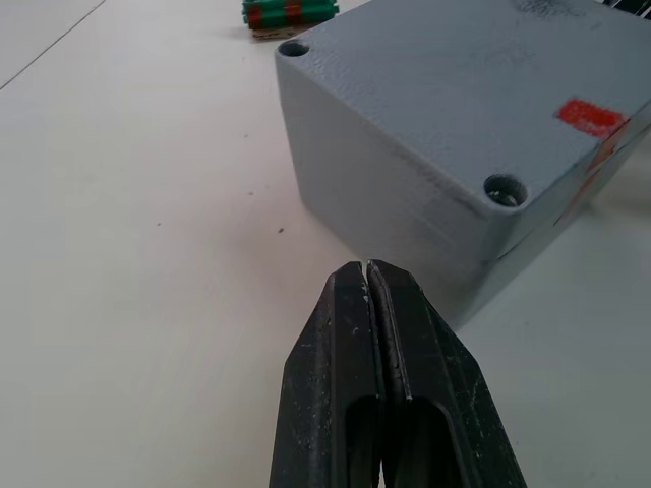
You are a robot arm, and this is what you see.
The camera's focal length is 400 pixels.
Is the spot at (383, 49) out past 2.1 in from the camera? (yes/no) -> yes
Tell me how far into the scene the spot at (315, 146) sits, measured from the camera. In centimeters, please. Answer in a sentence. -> Looking through the camera, the spot at (315, 146) is about 11.0 cm away.
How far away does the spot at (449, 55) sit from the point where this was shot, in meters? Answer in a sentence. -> Seen from the camera, the spot at (449, 55) lies at a depth of 0.098 m.
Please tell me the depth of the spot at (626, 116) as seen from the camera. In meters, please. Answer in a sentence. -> From where the picture was taken, the spot at (626, 116) is about 0.083 m away.
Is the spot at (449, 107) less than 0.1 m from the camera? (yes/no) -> yes
